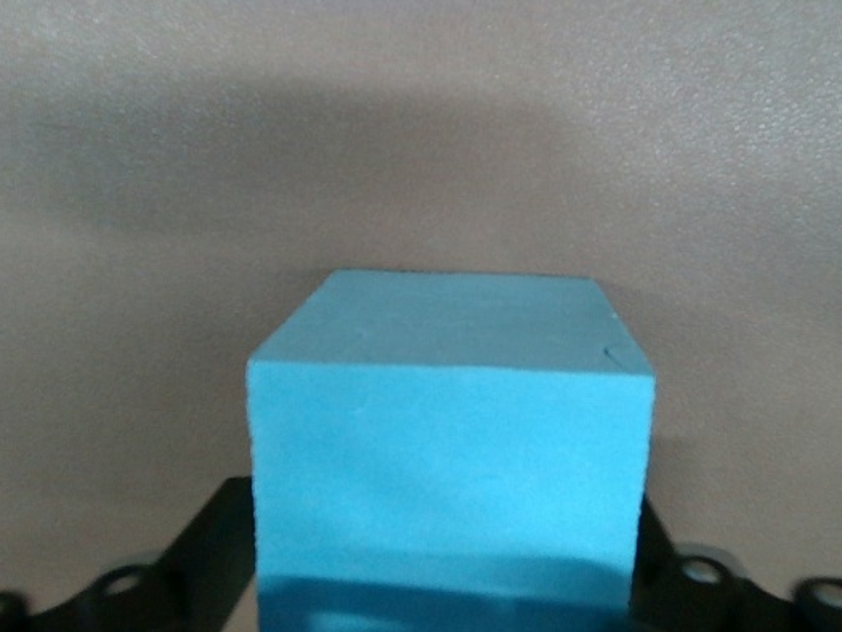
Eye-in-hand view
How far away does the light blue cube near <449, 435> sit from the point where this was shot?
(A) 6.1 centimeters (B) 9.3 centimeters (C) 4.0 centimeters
(B) 9.3 centimeters
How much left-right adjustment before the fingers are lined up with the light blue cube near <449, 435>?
0.7 centimeters right
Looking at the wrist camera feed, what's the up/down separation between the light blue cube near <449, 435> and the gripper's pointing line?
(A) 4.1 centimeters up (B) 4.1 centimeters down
(A) 4.1 centimeters up
